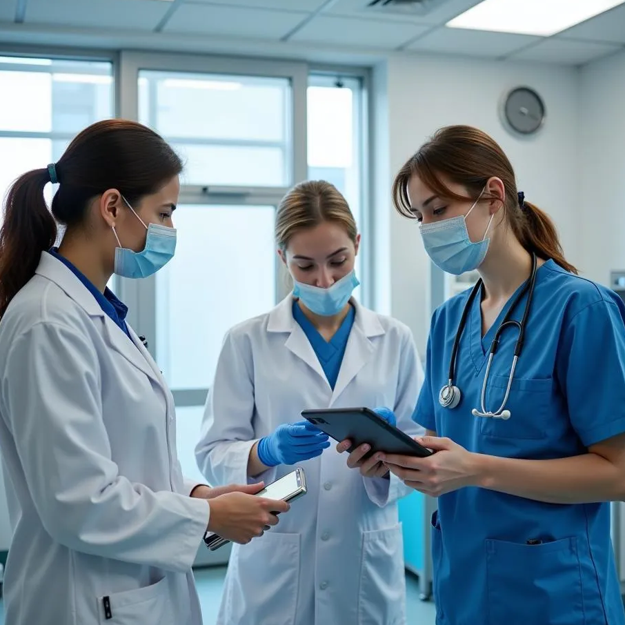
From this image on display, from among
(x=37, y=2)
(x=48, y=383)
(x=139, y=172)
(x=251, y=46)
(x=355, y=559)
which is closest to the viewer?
(x=48, y=383)

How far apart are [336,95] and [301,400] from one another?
9.51 ft

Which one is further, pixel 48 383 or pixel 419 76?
pixel 419 76

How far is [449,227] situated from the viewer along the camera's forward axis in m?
1.37

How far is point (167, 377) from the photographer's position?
3757 mm

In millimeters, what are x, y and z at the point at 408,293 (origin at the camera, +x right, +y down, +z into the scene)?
(498, -98, 3956)

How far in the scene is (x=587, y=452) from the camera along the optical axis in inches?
48.7

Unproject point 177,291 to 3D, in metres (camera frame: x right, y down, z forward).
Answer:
(-0.68, -0.11, 3.84)

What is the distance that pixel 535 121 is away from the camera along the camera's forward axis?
4.17m

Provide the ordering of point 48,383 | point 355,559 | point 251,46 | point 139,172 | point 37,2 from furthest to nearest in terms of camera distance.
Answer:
point 251,46 → point 37,2 → point 355,559 → point 139,172 → point 48,383

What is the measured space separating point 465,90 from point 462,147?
114 inches

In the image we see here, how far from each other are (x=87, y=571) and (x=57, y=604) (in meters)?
0.06

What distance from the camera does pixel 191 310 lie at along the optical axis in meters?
3.87

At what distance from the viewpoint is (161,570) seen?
3.99 feet

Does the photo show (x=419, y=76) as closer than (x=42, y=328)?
No

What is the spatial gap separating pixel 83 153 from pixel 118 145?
57 mm

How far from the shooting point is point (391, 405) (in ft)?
5.74

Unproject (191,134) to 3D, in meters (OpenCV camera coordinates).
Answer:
(-0.61, -0.90, 3.86)

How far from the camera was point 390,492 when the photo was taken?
161 centimetres

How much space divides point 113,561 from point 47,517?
141 mm

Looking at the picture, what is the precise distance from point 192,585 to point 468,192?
83 centimetres

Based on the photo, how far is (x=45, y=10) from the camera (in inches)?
127

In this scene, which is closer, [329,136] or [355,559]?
[355,559]
